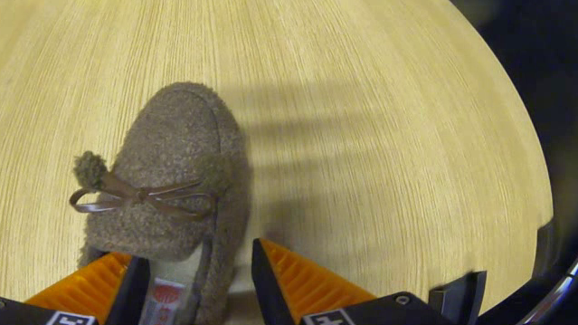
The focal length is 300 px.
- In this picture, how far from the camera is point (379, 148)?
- Approx. 25 cm.
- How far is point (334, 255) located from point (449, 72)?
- Approx. 26 cm.
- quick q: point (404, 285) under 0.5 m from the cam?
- Yes.
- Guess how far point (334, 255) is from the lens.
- Approx. 21 cm.
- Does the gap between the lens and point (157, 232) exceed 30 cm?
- No.
